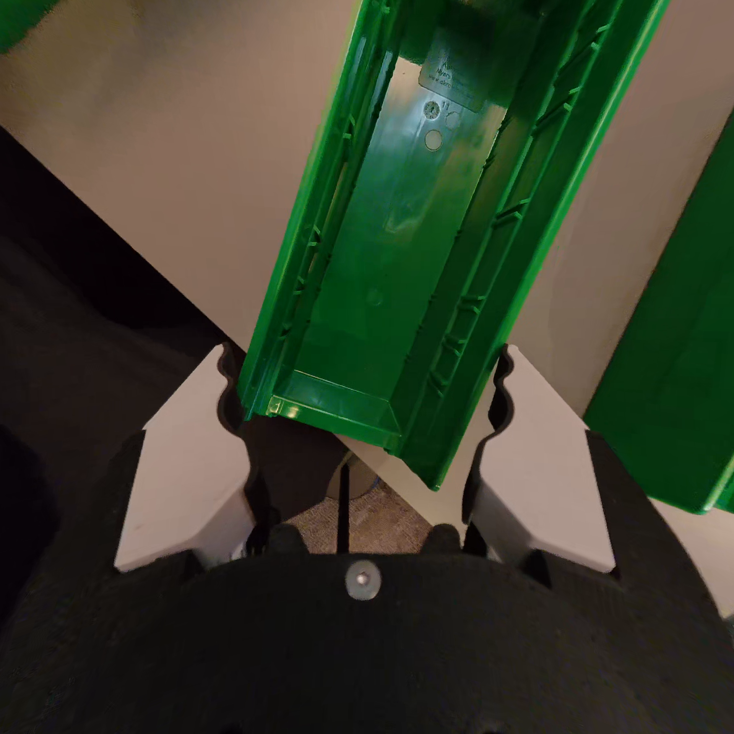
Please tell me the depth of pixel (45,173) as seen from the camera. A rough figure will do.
21 cm.
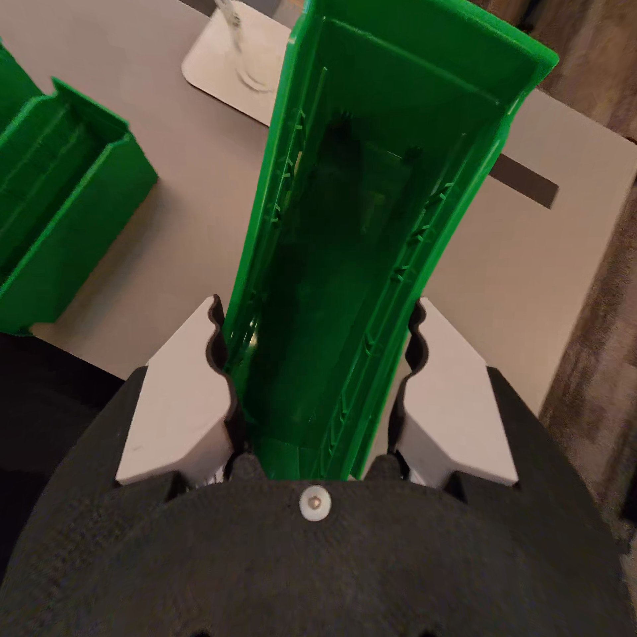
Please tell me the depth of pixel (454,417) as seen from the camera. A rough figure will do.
7 cm.
